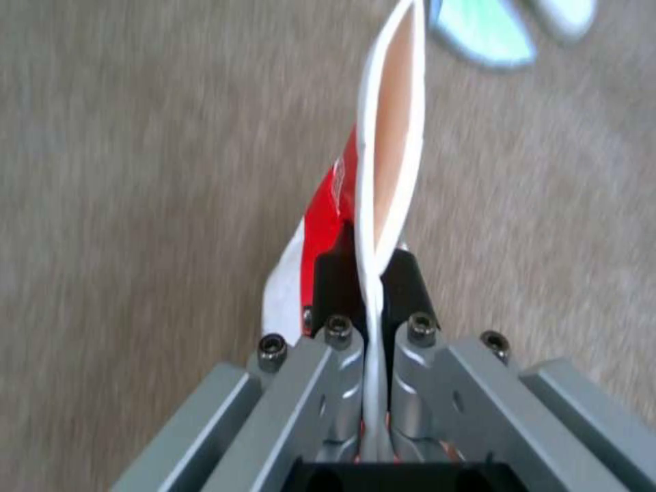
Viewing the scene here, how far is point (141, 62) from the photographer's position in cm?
21.0

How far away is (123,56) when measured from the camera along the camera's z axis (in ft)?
0.682

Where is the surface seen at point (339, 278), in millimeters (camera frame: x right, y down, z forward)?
(4, 8, 113)

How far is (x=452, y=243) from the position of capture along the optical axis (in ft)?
0.778

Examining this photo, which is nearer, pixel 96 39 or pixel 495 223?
pixel 96 39

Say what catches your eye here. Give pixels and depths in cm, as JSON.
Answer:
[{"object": "mask", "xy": [482, 31], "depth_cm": 31.9}]

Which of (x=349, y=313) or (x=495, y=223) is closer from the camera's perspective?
(x=349, y=313)

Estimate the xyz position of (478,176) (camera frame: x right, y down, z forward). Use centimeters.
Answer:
(12.1, -4.2, 26.8)

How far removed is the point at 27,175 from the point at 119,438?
113 mm

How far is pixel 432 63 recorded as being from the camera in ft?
0.967

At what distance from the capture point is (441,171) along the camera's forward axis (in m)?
0.256

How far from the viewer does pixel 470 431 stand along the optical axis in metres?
0.075

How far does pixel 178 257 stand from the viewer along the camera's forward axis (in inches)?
7.08

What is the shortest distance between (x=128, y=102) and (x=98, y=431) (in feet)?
0.455

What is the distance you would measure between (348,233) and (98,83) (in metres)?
0.176

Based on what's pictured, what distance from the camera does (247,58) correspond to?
236mm

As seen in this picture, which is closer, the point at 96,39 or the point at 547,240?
the point at 96,39

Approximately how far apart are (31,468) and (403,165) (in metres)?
0.174
